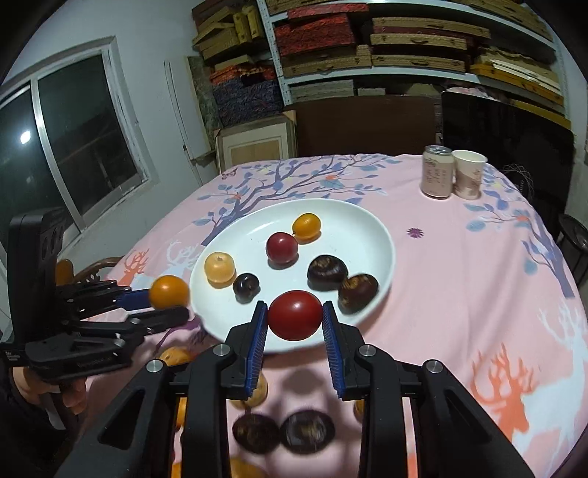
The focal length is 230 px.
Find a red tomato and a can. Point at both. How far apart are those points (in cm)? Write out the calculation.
Red tomato: at (294, 314), depth ≈ 11.7 cm
Can: at (436, 183), depth ≈ 34.2 cm
Gap across the image ≈ 30.0 cm
Depth gap = 34.2 - 11.7 = 22.5 cm
Total distance = √(gap across the image² + depth gap²) = √(30.0² + 22.5²) = 37.5 cm
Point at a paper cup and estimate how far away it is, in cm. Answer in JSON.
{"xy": [470, 163], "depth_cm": 28.9}
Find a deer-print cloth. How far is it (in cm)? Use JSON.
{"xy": [482, 296], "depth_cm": 18.7}
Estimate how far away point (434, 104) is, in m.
0.841
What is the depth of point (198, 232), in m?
0.426
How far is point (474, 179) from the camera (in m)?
0.305
